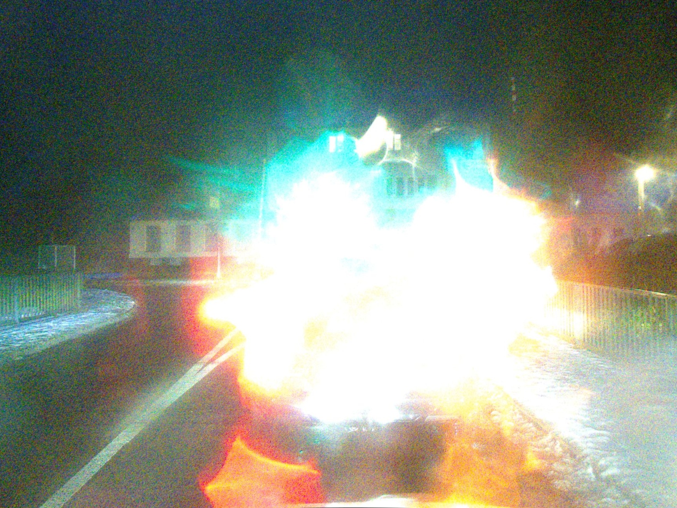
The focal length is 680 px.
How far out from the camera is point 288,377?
4837mm

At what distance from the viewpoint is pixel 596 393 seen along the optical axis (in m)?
6.94

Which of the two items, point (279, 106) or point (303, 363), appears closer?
point (303, 363)

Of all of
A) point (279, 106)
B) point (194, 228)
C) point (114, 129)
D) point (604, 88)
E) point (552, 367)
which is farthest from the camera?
point (114, 129)

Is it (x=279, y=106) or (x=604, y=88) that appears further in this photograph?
(x=279, y=106)

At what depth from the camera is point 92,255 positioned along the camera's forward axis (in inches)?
2359

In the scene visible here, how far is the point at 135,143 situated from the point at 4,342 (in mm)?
57177

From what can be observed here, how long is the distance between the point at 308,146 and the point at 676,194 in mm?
39859

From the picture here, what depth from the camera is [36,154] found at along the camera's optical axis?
6389cm

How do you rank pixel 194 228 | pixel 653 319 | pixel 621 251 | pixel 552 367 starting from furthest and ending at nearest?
pixel 194 228 > pixel 621 251 > pixel 552 367 > pixel 653 319

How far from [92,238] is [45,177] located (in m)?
8.64

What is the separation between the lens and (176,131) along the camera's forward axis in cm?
6690

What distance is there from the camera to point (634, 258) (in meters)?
14.4

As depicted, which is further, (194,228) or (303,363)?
(194,228)

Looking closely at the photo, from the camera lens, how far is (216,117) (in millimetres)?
75450

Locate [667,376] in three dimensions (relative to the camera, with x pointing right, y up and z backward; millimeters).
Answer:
(3636, -1294, -7493)

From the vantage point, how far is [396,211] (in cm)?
4899

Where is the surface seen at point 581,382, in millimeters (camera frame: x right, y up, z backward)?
(2641, -1331, -7392)

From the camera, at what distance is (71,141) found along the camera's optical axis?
7001cm

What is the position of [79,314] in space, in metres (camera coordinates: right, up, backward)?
(-5.94, -1.33, -15.77)

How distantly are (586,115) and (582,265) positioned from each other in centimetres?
338

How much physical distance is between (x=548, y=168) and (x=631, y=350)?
4.85 metres

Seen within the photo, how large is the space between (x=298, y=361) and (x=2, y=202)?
2577 inches
